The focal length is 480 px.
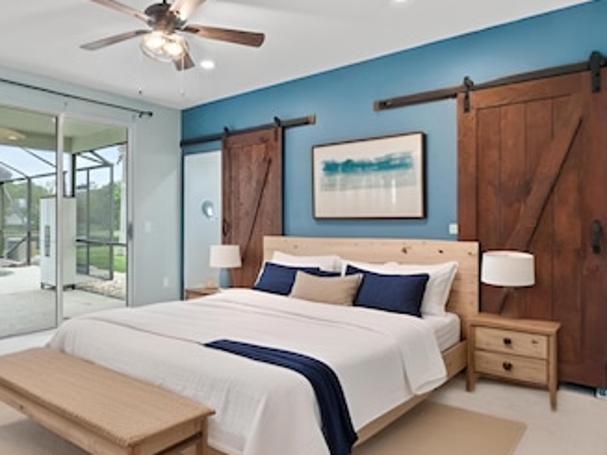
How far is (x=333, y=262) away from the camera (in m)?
4.66

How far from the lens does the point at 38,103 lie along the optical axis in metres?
4.81

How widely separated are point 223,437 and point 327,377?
1.86ft

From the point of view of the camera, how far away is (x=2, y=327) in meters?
4.82

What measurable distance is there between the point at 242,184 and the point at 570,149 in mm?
3298

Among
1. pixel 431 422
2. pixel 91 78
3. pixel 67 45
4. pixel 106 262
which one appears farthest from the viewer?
pixel 106 262

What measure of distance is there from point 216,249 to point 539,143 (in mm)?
3320

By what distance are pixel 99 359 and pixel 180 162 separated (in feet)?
13.6

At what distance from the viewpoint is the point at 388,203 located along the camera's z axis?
4.69 m

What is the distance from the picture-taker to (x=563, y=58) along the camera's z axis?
388 centimetres

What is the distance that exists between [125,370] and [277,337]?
91cm

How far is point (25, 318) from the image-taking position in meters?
5.10

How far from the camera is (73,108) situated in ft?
17.0

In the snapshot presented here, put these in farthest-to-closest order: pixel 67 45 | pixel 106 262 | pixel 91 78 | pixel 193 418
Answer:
pixel 106 262, pixel 91 78, pixel 67 45, pixel 193 418

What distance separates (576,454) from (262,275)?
2729 millimetres

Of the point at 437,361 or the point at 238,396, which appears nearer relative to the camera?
the point at 238,396

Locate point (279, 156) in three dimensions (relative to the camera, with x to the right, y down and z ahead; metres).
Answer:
(-0.32, -0.80, 5.43)

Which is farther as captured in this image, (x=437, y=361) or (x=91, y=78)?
(x=91, y=78)

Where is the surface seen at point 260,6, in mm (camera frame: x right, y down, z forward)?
(-339, -1620, 3503)

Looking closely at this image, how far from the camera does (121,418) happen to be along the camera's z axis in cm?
198

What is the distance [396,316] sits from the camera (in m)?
3.58

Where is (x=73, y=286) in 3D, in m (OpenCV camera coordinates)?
(-2.86, 0.73, 5.58)

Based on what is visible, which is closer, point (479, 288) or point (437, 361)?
point (437, 361)
